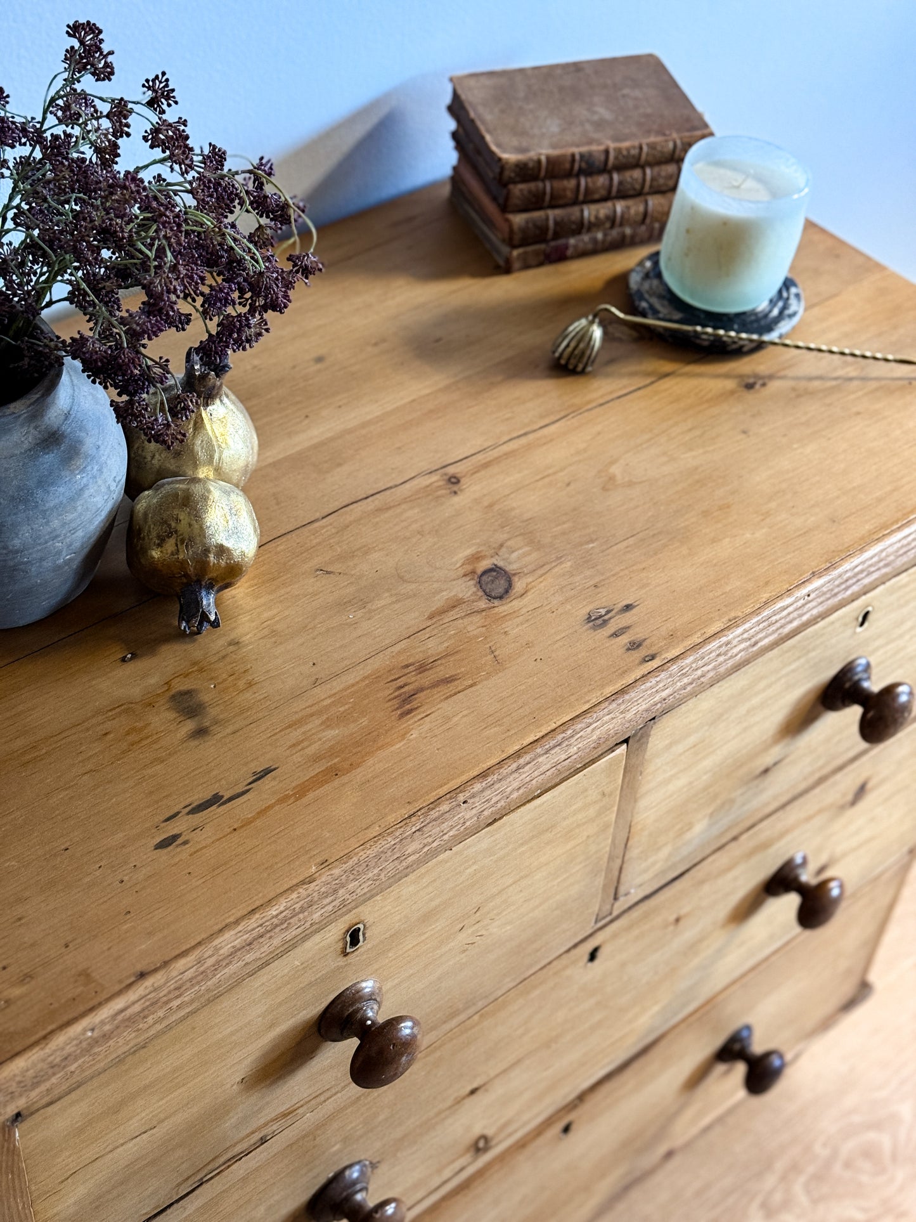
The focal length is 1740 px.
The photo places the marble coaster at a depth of 41.8 inches.
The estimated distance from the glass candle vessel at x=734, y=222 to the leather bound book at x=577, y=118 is 6.0 inches.
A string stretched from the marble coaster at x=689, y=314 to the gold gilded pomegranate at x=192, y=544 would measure 14.5 inches.
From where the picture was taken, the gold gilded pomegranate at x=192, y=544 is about 34.0 inches away.
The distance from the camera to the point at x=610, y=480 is 38.2 inches.
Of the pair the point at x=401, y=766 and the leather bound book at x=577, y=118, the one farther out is the leather bound book at x=577, y=118.
